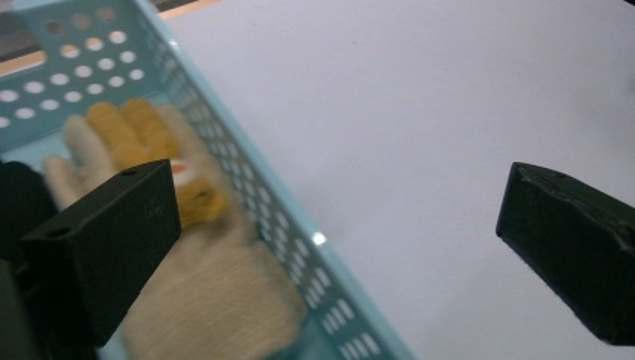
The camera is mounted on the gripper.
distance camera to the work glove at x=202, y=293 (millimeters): 162
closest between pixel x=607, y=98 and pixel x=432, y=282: pixel x=432, y=282
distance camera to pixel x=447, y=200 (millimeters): 237
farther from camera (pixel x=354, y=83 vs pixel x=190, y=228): pixel x=354, y=83
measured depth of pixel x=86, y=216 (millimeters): 61
